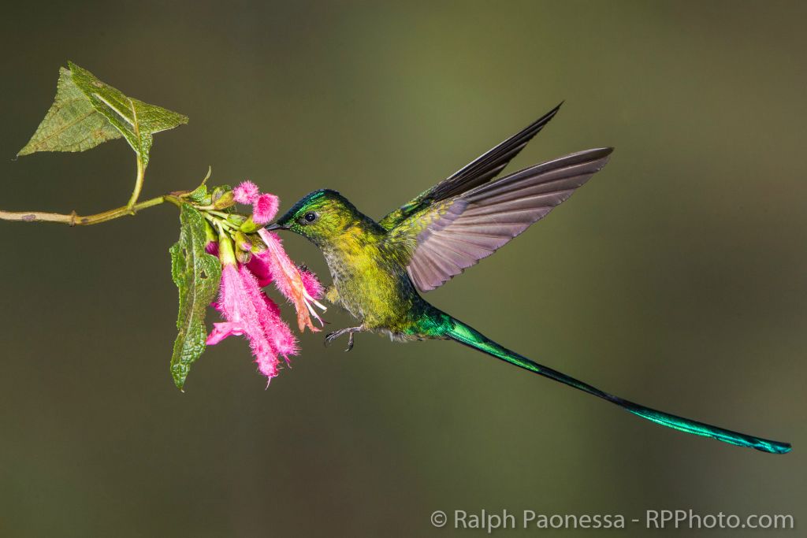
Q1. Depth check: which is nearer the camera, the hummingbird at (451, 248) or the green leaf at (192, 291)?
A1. The green leaf.

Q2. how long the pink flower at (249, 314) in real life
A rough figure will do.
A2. Approximately 5 centimeters.

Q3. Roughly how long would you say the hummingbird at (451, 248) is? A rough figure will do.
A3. Approximately 18 centimeters.

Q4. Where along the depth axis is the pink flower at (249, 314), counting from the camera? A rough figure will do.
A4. Approximately 34 centimeters.

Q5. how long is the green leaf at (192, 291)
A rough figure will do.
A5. Approximately 5 centimeters.

